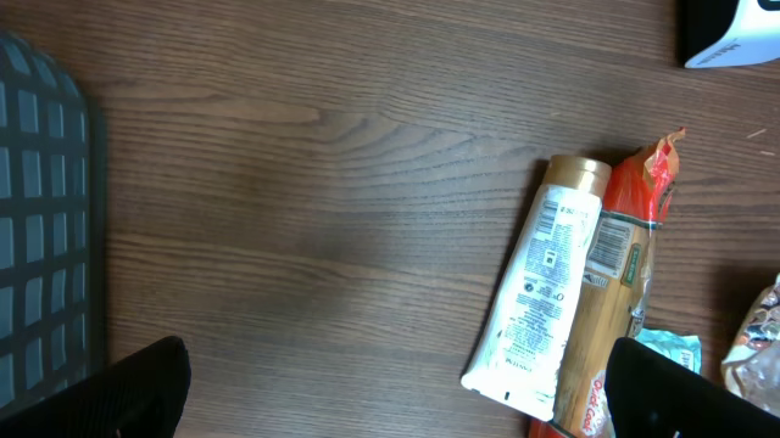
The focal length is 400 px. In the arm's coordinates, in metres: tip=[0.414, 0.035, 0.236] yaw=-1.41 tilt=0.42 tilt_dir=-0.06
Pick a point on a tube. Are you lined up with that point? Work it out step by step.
Tube: pixel (510, 375)
Spot straight below the gripper: (362, 246)
Gap right in the image ≈ 0.123 m
Gap up in the image ≈ -0.105 m
Image right, in the arm's axes = (cos(yaw), sin(yaw)) = (cos(-1.41), sin(-1.41)) = (0.160, -0.987)
Image up, in the arm's axes = (-sin(yaw), cos(yaw)) = (0.987, 0.160)
Move = gap right · image right + gap up · image up = 0.123 · (0.160, -0.987) + (-0.105) · (0.987, 0.160) = (-0.084, -0.138) m
New position = tip + move = (0.414, 0.035) + (-0.084, -0.138) = (0.330, -0.103) m
Distance to move = √((-0.084)² + (-0.138)²) = 0.162 m
Lined up (within 0.02 m)? 0.162 ≥ 0.02, so no
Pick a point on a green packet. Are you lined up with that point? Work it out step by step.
Green packet: pixel (678, 347)
Spot straight below the gripper: (362, 246)
Gap right in the image ≈ 0.286 m
Gap up in the image ≈ -0.091 m
Image right, in the arm's axes = (cos(yaw), sin(yaw)) = (cos(-1.41), sin(-1.41)) = (0.160, -0.987)
Image up, in the arm's axes = (-sin(yaw), cos(yaw)) = (0.987, 0.160)
Move = gap right · image right + gap up · image up = 0.286 · (0.160, -0.987) + (-0.091) · (0.987, 0.160) = (-0.044, -0.297) m
New position = tip + move = (0.414, 0.035) + (-0.044, -0.297) = (0.370, -0.262) m
Distance to move = √((-0.044)² + (-0.297)²) = 0.300 m
Lined up (within 0.02 m)? 0.300 ≥ 0.02, so no
